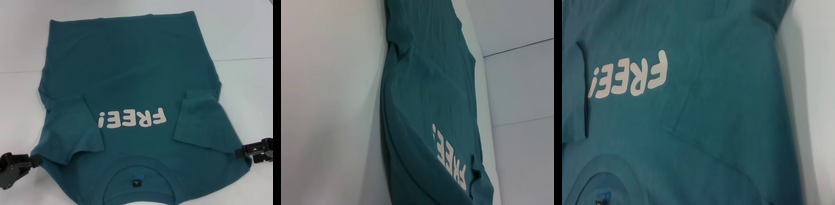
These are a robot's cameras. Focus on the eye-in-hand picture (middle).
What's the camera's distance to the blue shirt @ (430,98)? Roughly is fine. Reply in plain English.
Roughly 388 millimetres from the viewpoint.
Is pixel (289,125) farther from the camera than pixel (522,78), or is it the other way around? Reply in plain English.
Pixel (522,78) is deeper.
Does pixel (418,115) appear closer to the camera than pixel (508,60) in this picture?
yes
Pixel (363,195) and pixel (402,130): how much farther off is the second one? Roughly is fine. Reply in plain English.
My estimate is 42 millimetres.
